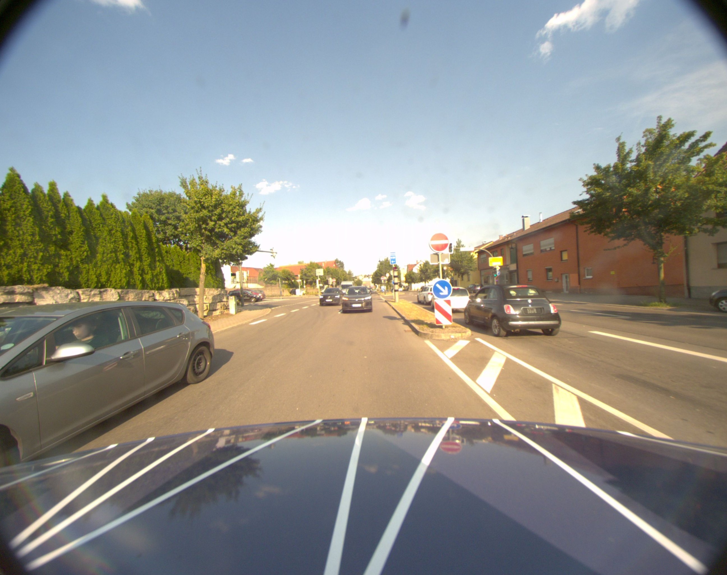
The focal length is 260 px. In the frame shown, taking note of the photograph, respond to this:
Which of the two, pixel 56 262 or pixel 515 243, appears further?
pixel 515 243

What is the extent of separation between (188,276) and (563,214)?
127 ft

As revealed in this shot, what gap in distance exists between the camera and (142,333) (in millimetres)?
3683

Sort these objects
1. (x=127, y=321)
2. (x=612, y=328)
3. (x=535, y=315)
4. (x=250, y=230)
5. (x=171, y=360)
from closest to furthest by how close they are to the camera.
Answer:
(x=127, y=321) < (x=171, y=360) < (x=535, y=315) < (x=612, y=328) < (x=250, y=230)

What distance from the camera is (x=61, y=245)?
7.36 m

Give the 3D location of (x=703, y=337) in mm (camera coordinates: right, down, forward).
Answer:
(9239, 1277, 6962)

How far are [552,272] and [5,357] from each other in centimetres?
3375

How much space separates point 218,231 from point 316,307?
406 inches

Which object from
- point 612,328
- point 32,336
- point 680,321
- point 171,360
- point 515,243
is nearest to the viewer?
point 32,336

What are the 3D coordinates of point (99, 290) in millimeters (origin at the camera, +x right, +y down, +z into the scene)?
(-8564, 14, 8252)

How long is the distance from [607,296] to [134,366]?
88.9 feet

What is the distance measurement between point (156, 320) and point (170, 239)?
69.6 feet

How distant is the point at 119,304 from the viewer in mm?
8705

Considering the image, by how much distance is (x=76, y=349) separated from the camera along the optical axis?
277cm

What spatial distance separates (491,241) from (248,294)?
4331cm

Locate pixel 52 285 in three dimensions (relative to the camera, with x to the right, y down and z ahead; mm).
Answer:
(-8434, -136, 6885)

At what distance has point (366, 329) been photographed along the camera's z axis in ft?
32.7

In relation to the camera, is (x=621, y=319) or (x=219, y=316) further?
(x=219, y=316)

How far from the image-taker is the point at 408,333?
8.90 meters

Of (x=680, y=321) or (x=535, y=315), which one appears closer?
(x=535, y=315)

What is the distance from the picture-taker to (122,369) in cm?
297

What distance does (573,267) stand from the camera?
2413 centimetres

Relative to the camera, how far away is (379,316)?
1392 centimetres
